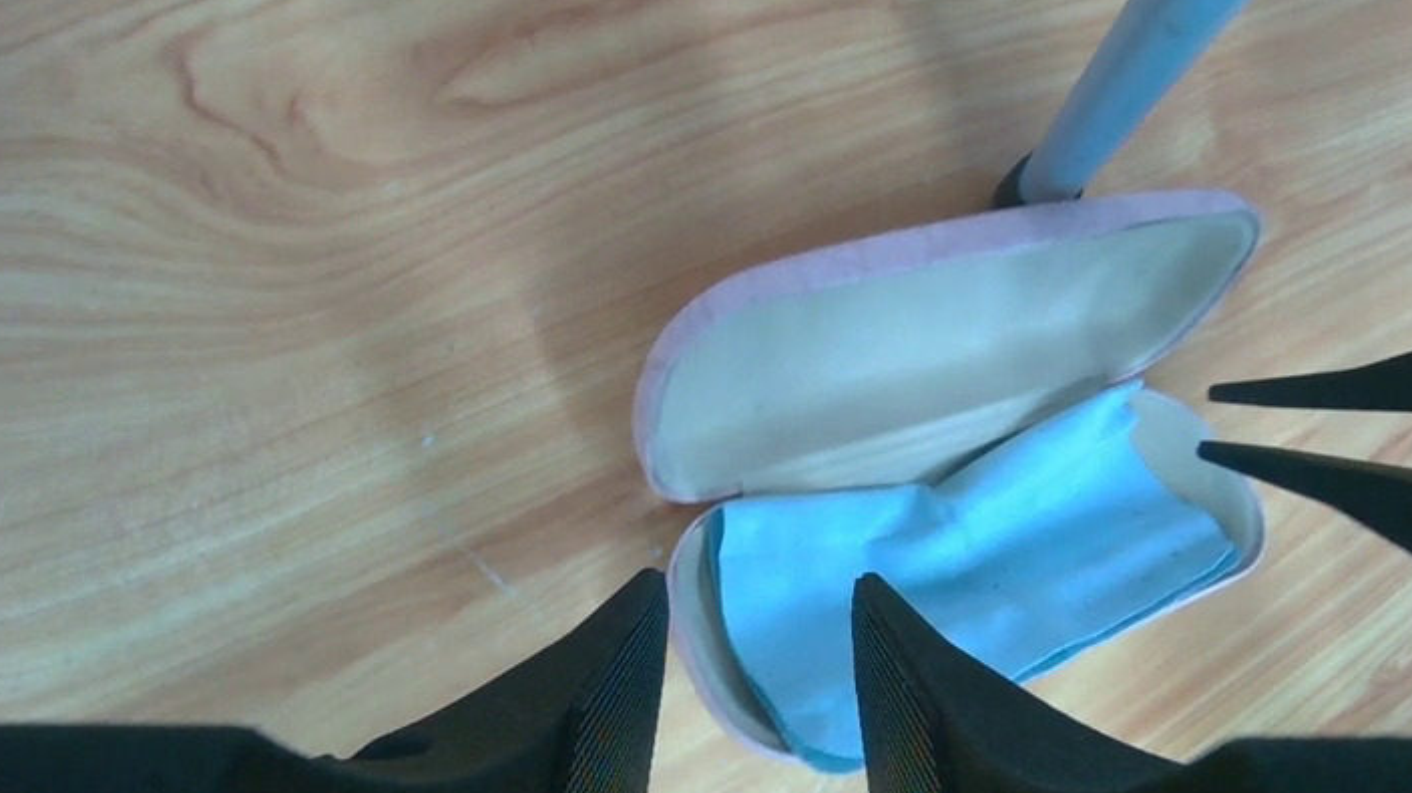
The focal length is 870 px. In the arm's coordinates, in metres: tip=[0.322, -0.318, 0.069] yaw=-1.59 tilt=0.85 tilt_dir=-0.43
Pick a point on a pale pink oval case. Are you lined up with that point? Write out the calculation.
Pale pink oval case: at (936, 360)
Where the gripper would land if it went straight down: (653, 529)
Gap right in the image ≈ 0.065 m
Gap up in the image ≈ 0.040 m
Image right, in the arm's axes = (cos(yaw), sin(yaw)) = (cos(-1.59), sin(-1.59)) = (-0.019, -1.000)
Image up, in the arm's axes = (-sin(yaw), cos(yaw)) = (1.000, -0.019)
Move = gap right * image right + gap up * image up = 0.065 * (-0.019, -1.000) + 0.040 * (1.000, -0.019) = (0.039, -0.066) m
Target = tip + move = (0.322, -0.318) + (0.039, -0.066) = (0.361, -0.384) m
Distance to move = sqrt(0.039^2 + (-0.066)^2) = 0.077 m
Lined up (within 0.02 m)? 0.077 >= 0.02, so no
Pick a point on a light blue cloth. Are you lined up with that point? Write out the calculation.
Light blue cloth: at (977, 551)
Where the gripper would land if it went straight down: (653, 529)
Gap right in the image ≈ 0.074 m
Gap up in the image ≈ -0.006 m
Image right, in the arm's axes = (cos(yaw), sin(yaw)) = (cos(-1.59), sin(-1.59)) = (-0.019, -1.000)
Image up, in the arm's axes = (-sin(yaw), cos(yaw)) = (1.000, -0.019)
Move = gap right * image right + gap up * image up = 0.074 * (-0.019, -1.000) + (-0.006) * (1.000, -0.019) = (-0.007, -0.074) m
Target = tip + move = (0.322, -0.318) + (-0.007, -0.074) = (0.315, -0.392) m
Distance to move = sqrt((-0.007)^2 + (-0.074)^2) = 0.074 m
Lined up (within 0.02 m)? 0.074 >= 0.02, so no
